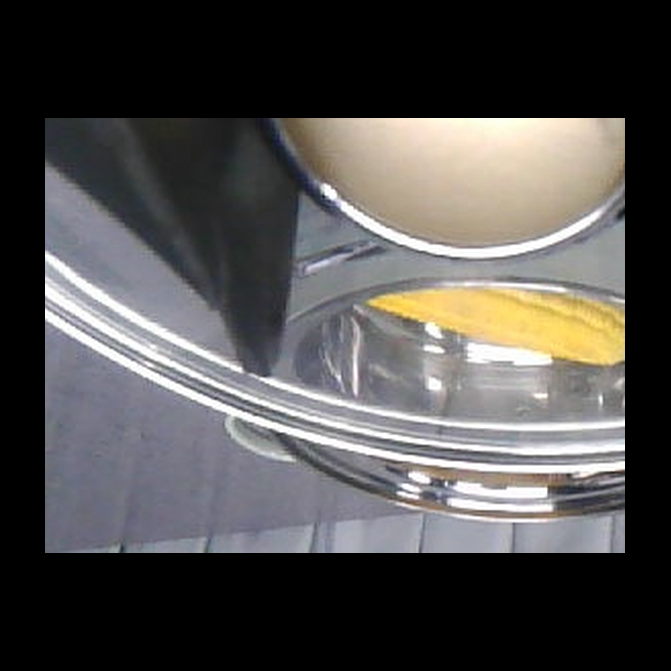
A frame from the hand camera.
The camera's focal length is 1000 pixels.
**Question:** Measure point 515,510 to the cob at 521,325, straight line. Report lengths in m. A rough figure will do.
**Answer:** 0.13 m.

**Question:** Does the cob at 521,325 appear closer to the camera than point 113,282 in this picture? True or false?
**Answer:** False.

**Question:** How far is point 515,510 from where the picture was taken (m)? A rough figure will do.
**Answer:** 0.56 m.

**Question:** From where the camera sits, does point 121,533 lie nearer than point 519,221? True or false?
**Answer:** False.

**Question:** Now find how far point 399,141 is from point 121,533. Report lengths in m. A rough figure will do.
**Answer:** 1.05 m.

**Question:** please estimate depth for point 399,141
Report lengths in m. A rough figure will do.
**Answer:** 0.10 m.

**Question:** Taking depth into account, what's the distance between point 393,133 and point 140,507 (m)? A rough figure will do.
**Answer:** 0.96 m.

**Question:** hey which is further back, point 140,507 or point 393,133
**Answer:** Point 140,507.

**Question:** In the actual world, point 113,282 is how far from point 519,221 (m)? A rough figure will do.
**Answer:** 0.10 m.

